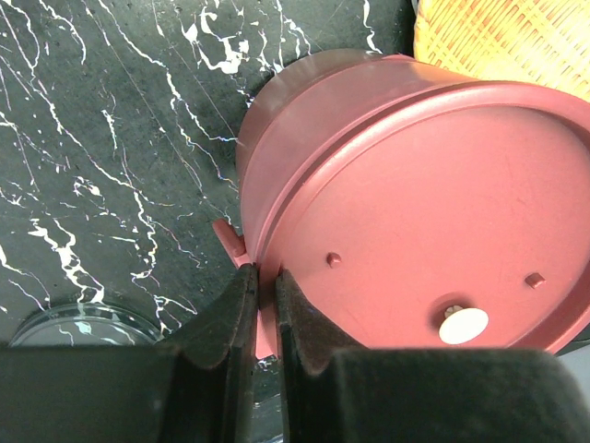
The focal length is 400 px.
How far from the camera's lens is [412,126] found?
12.6cm

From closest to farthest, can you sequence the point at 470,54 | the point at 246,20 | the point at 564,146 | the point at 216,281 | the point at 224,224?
the point at 564,146
the point at 224,224
the point at 246,20
the point at 470,54
the point at 216,281

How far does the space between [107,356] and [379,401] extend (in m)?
0.023

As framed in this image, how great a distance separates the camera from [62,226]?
29.3 centimetres

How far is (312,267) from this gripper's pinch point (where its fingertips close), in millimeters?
17

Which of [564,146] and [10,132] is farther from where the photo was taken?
[10,132]

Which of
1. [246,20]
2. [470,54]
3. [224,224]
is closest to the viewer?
[224,224]

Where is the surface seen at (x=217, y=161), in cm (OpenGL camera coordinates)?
(-5.8, 4.4, -29.3)

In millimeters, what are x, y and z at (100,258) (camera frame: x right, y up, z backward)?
(-157, -30, -312)

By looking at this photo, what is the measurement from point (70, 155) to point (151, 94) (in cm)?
7.3

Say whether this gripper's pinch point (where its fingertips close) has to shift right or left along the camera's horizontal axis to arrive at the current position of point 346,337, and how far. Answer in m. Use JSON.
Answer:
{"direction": "right", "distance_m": 0.022}

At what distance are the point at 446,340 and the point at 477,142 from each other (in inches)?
3.37

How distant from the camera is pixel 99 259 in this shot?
0.311 m

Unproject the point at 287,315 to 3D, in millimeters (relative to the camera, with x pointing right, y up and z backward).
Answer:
(-2, -23, -96)

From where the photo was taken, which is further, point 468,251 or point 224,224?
point 224,224

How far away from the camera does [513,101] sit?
11.9cm

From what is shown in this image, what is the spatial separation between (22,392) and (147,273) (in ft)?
1.033

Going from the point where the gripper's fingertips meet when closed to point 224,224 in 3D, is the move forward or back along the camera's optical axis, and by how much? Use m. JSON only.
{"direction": "forward", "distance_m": 0.076}

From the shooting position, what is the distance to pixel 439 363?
1.32 inches

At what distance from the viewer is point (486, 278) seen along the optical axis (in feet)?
0.547

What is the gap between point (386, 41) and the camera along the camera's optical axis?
27.5 centimetres

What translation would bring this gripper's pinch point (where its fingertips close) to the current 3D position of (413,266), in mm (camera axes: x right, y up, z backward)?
(57, 2, -9)

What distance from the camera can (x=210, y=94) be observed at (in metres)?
0.270

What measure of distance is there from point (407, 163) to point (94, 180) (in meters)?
0.235

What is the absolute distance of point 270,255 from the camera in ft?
0.436

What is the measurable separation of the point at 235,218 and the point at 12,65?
0.179 m

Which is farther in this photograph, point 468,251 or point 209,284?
point 209,284
